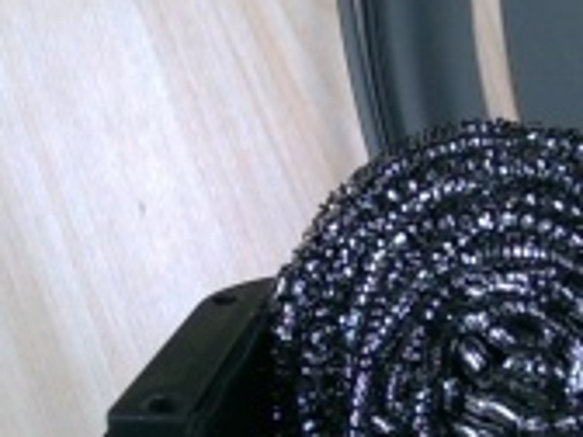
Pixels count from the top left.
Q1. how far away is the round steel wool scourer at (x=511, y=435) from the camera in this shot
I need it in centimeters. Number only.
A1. 7.7

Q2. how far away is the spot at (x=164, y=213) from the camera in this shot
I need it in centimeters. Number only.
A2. 20.6

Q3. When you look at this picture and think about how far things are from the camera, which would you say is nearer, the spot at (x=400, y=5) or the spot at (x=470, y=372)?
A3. spot at (x=470, y=372)

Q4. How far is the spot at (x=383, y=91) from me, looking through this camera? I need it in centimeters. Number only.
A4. 18.9

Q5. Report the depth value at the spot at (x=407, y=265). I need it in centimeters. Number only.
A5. 8.1

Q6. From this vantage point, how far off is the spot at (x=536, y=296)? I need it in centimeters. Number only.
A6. 7.7

